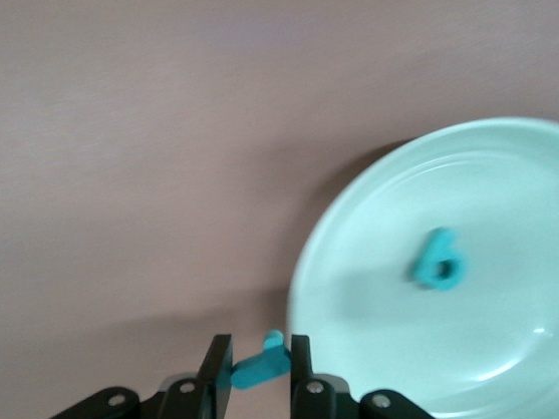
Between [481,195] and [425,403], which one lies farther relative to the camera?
[425,403]

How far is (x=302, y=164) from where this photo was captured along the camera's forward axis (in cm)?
20.4

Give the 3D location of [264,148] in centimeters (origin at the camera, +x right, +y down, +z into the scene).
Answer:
(-0.8, -3.1, 20.2)

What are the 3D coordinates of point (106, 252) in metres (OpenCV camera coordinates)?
(-0.093, 0.023, 0.211)

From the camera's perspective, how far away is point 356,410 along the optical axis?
111 mm

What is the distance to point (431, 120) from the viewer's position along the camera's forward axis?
0.661ft

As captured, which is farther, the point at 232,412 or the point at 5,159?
the point at 232,412

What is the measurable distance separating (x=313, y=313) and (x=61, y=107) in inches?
6.52

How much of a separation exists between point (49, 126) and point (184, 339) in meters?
0.134

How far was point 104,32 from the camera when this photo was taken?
191 millimetres

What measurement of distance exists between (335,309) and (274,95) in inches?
4.66

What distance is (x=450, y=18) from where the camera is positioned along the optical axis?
7.57 inches

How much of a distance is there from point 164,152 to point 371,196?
0.358 ft

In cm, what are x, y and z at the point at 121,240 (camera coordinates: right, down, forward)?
(-8.5, 1.7, 21.0)

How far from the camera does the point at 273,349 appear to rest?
0.480 ft

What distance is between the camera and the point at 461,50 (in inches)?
7.69

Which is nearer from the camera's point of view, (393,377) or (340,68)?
(340,68)

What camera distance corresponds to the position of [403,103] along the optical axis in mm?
199

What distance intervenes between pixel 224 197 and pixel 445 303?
13.7 cm

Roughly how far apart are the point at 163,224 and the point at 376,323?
131mm

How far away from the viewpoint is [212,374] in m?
0.128
